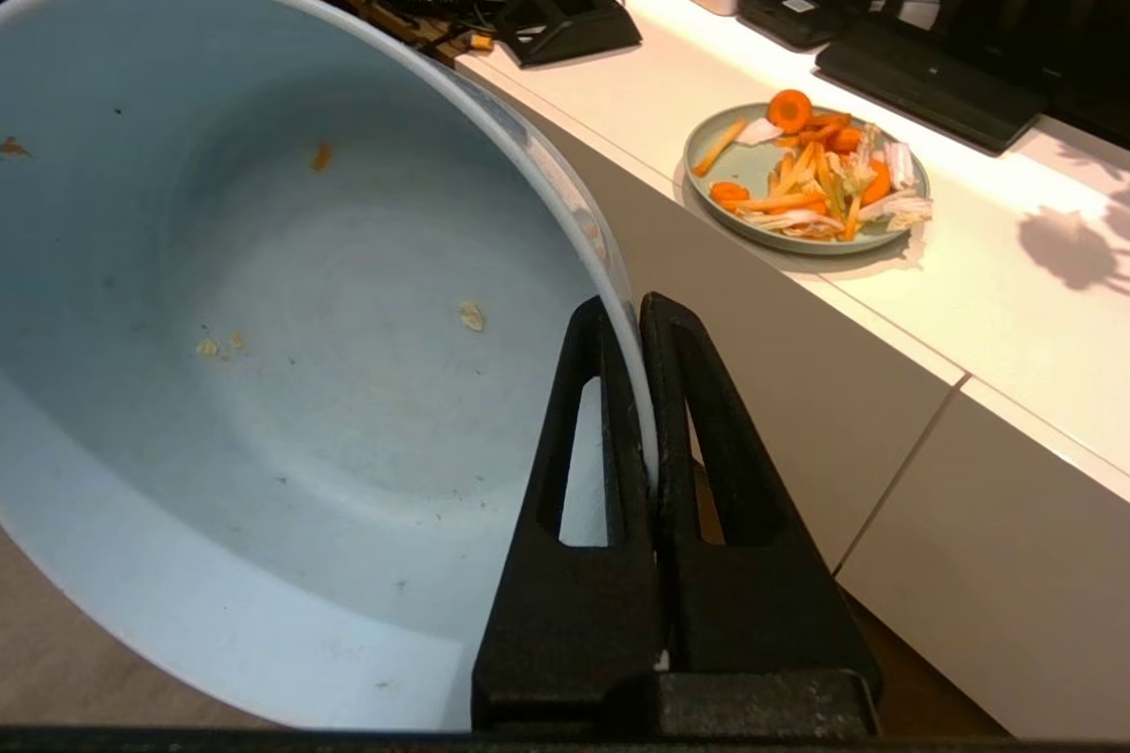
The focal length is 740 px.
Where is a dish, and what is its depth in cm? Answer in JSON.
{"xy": [759, 175], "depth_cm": 62.7}
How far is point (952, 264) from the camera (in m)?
0.572
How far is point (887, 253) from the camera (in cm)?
57.7
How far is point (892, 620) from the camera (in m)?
0.684
